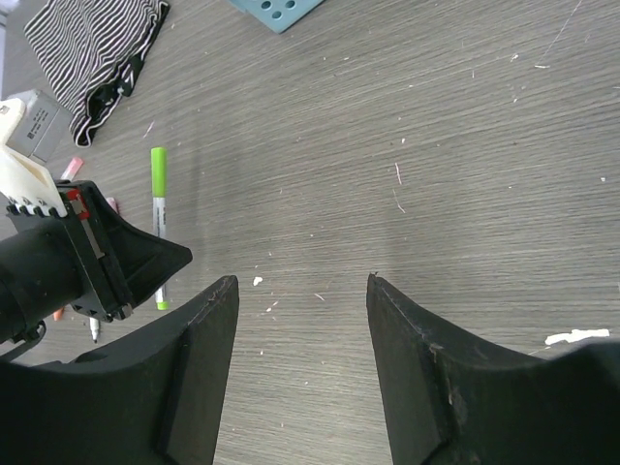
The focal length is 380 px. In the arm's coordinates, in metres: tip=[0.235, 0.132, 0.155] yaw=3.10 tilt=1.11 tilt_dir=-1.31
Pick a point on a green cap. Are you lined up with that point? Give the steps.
Green cap: at (158, 154)
Spot straight below the gripper: (409, 287)
Error right in the image ≈ -0.195 m
Error up in the image ≈ 0.118 m
Image right, in the arm's axes = (cos(yaw), sin(yaw)) = (cos(3.10), sin(3.10)) = (-0.999, 0.042)
Image up, in the arm's axes = (-sin(yaw), cos(yaw)) = (-0.042, -0.999)
Move = error right × image right + error up × image up = -0.195 × (-0.999, 0.042) + 0.118 × (-0.042, -0.999) = (0.190, -0.126) m
Goal = tip + move = (0.235, 0.132) + (0.190, -0.126) = (0.425, 0.006) m
Length of the move = √(0.190² + (-0.126)²) = 0.228 m
Lined up (within 0.02 m)? 0.228 ≥ 0.02, so no
